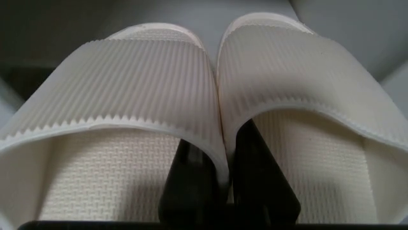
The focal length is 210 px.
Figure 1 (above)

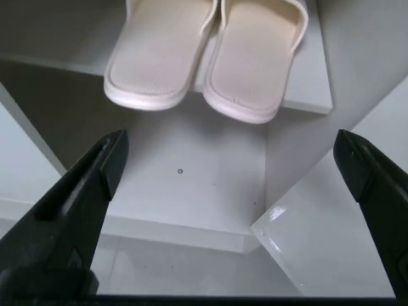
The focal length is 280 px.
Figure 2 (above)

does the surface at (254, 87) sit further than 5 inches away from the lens Yes.
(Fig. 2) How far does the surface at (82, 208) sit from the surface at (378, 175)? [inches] 3.7 inches.
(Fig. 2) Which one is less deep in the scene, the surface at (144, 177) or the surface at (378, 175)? The surface at (378, 175).
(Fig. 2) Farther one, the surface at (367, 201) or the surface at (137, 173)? The surface at (137, 173).
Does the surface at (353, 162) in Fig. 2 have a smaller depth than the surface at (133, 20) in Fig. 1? Yes.
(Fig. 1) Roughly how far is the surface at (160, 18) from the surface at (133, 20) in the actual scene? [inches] 1.3 inches.
